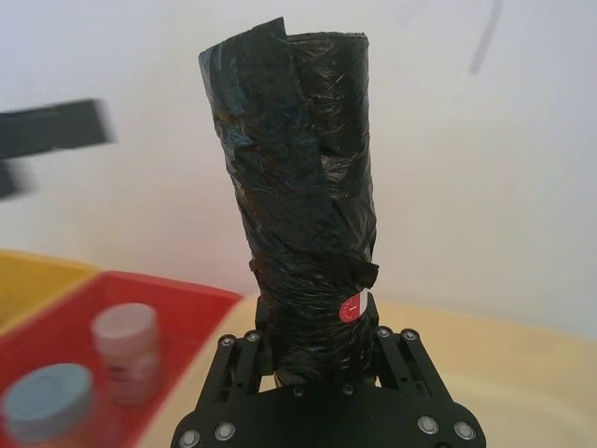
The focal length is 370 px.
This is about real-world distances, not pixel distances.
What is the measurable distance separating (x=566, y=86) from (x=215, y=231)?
0.40 meters

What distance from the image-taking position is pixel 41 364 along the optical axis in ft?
1.14

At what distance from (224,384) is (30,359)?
308mm

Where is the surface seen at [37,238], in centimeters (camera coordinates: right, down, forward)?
(-37.0, 2.1, 51.6)

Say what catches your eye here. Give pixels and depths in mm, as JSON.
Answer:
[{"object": "bag", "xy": [303, 225], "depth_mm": 110}]

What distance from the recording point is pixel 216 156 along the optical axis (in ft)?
1.41

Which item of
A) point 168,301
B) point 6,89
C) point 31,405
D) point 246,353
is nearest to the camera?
point 246,353

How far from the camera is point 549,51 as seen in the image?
1.121 ft

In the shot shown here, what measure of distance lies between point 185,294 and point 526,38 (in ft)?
1.39

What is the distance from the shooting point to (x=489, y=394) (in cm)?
37.1

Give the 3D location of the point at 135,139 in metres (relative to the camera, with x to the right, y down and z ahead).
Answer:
(-0.196, -0.101, 0.440)

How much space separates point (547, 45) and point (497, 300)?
0.882 ft

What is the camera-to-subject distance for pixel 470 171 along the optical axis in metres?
0.39

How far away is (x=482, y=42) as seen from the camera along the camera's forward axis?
34.9cm

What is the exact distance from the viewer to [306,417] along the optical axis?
0.10 metres

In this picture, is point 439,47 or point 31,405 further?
point 439,47

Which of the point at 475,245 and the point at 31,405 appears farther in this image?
the point at 475,245

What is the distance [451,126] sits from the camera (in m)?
0.38
